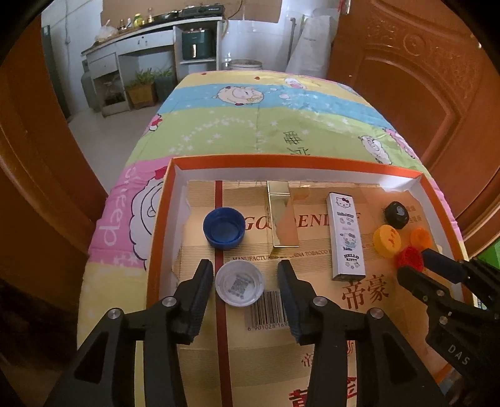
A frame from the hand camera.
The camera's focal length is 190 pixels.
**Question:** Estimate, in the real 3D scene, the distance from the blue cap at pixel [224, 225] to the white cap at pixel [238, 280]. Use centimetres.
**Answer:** Roughly 4.1 cm in a straight line.

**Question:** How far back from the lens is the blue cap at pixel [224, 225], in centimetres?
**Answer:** 13.8 cm, roughly.

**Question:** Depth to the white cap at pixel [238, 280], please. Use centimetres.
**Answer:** Estimated at 12.2 cm.

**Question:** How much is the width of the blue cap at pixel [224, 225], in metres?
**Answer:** roughly 0.030 m

